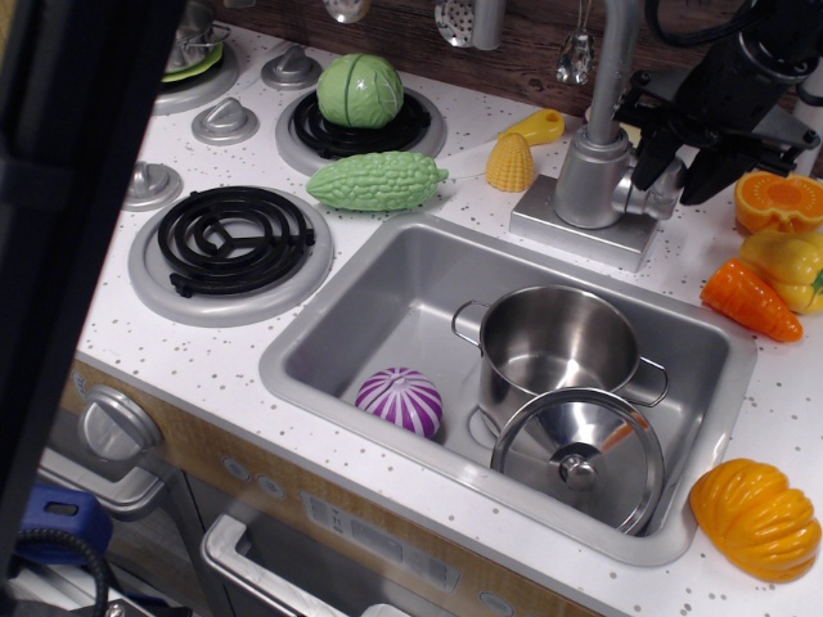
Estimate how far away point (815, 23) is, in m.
0.337
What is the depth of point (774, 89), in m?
0.375
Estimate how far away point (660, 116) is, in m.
0.419
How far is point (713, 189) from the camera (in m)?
0.437
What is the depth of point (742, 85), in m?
0.378
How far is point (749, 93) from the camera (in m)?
0.381
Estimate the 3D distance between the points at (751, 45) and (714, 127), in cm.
4.9
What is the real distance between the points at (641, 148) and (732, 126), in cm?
6.3
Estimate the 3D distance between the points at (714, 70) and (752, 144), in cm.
4.6
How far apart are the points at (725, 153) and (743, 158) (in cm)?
1.2
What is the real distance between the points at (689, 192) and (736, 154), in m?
0.044
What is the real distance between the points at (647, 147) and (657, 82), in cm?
3.6
